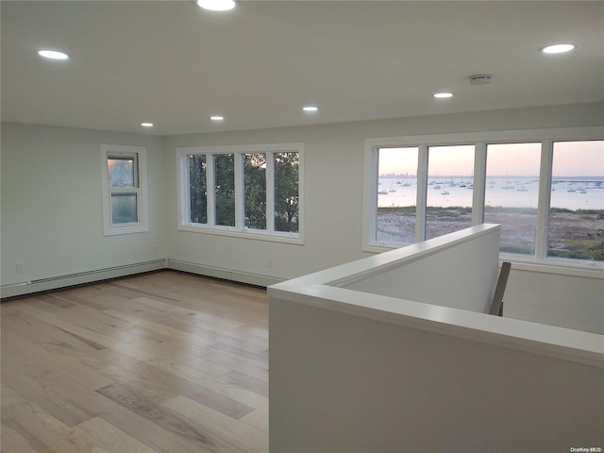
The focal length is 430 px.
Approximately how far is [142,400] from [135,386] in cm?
24

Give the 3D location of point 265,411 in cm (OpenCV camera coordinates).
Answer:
(-25, 126, 293)

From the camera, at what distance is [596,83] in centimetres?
312

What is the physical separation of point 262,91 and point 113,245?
437cm

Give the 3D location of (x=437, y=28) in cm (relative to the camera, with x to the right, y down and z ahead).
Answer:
(62, -90, 197)

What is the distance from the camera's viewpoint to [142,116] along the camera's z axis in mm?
4832

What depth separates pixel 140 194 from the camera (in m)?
7.03

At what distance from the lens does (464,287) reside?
349 centimetres

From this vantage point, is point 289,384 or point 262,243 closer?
point 289,384

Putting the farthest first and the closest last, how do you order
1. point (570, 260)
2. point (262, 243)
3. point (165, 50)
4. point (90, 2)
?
point (262, 243), point (570, 260), point (165, 50), point (90, 2)

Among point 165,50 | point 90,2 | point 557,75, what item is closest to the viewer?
point 90,2

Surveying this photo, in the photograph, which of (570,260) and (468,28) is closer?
(468,28)

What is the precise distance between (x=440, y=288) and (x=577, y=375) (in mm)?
1856

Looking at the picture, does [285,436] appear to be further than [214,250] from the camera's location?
No

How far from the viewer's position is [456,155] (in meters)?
4.77

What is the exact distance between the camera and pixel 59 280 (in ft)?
19.8

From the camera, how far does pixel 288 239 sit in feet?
19.7

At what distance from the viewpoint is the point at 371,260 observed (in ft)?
7.66

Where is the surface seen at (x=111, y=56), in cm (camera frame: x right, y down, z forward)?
(-107, -96, 244)

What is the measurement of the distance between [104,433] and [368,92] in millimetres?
3014

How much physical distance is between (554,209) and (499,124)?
39.3 inches

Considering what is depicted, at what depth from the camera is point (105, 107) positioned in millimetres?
4180

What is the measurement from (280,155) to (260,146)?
31cm
